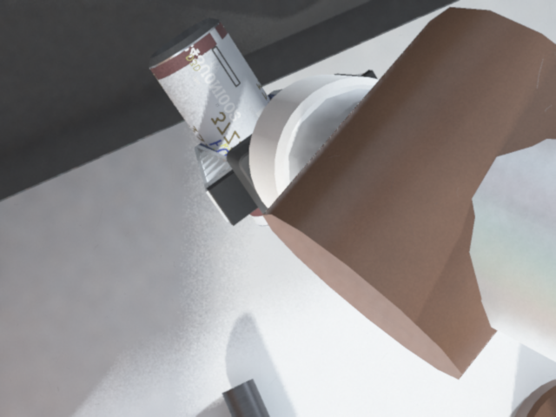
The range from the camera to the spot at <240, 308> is 64 cm.
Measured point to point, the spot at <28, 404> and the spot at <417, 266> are 49 cm apart.
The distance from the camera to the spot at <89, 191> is 66 cm.
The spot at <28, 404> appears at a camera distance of 63 cm.
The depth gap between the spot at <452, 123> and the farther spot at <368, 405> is 39 cm.
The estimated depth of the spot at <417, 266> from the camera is 23 cm.
